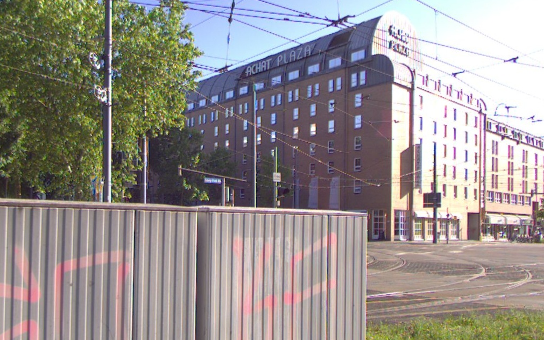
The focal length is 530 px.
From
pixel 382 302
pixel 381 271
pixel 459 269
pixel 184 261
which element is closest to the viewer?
pixel 184 261

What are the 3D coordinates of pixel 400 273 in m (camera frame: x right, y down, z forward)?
(4.08, 3.24, 18.01)

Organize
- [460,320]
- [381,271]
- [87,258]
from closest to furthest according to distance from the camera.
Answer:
[87,258] → [460,320] → [381,271]

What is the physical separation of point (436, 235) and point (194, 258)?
81148 millimetres

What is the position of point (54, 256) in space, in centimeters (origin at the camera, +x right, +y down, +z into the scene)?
(-88, 34, 202)

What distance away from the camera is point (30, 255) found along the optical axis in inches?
76.7

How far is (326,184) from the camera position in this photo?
76.9 meters

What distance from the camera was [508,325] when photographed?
8.82 metres

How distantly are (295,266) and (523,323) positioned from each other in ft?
23.7

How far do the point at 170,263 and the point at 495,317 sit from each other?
7589 mm

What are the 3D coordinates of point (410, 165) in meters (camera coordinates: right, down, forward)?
(17.89, -0.33, 74.51)

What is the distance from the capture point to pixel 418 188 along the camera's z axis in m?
76.4

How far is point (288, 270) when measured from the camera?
2.84 metres

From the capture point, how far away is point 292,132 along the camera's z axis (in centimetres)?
8234

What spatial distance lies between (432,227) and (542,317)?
68939 mm

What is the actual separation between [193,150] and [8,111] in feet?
103

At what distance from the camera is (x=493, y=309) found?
1028 centimetres

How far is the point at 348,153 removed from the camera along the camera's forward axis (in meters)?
74.7

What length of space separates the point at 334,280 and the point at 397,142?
233 feet

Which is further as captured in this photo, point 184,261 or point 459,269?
point 459,269

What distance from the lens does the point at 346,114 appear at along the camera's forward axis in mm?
75397

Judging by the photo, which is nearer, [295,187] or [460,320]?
[460,320]

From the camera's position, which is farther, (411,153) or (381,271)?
(411,153)
